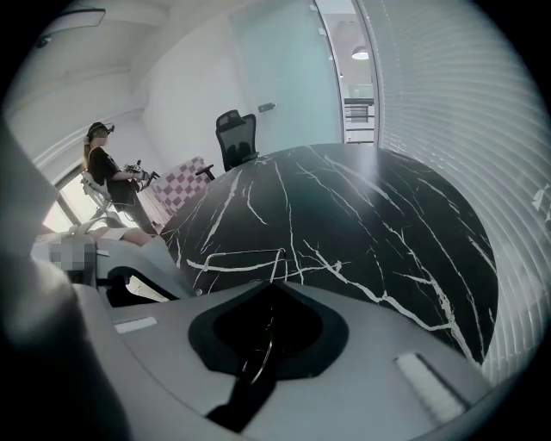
Prompt: I need the actual distance from the red-white checkered seat at pixel (186,176) to the surface at (312,156), not the on-screen one.
Options: 269.0 cm | 127.0 cm
Response: 127.0 cm

Prompt: Which has the larger depth value, the surface at (312,156) or the red-white checkered seat at pixel (186,176)?
Options: the red-white checkered seat at pixel (186,176) | the surface at (312,156)
Response: the red-white checkered seat at pixel (186,176)

Prompt: Could you work out the distance between the surface at (332,133) and the surface at (225,102)?
Options: 282.1 cm | 137.1 cm
Response: 137.1 cm

Prompt: How do the surface at (223,263) and the surface at (332,133) compare, which is closer to the camera?
Options: the surface at (332,133) | the surface at (223,263)
Response: the surface at (223,263)

Prompt: Quick check: how far is the surface at (268,206) from the surface at (318,134)?
Options: 154.4 cm | 99.5 cm
Response: 154.4 cm

Prompt: From where this photo was taken, how far away is the surface at (268,206)?
Options: 26.7 cm | 43.1 cm
Response: 26.7 cm

